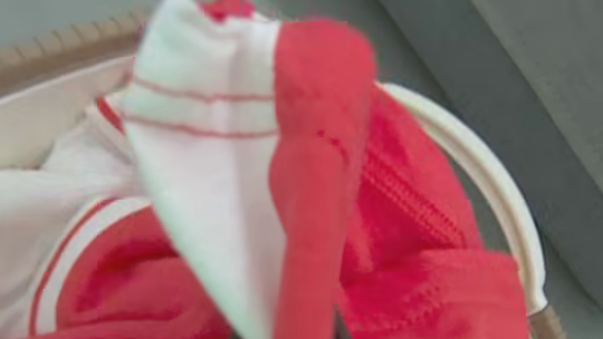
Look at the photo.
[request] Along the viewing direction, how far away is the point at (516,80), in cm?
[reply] 35.2
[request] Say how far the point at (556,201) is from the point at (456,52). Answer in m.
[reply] 0.117
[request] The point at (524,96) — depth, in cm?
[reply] 35.2
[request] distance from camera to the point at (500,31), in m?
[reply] 0.348
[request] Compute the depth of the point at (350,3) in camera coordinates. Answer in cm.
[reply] 43.7
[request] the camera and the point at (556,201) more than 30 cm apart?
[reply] Yes
